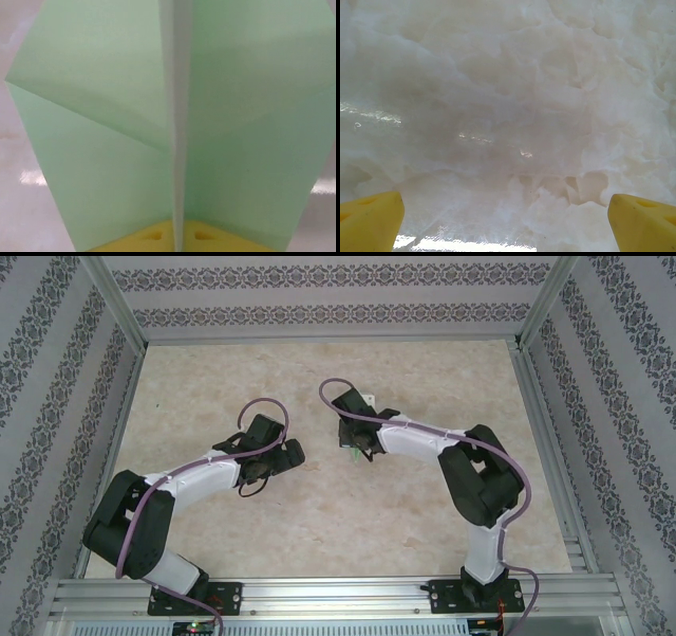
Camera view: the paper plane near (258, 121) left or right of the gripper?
right
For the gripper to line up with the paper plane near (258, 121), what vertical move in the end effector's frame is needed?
2.9cm up
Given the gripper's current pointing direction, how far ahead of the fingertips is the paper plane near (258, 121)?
1.8cm
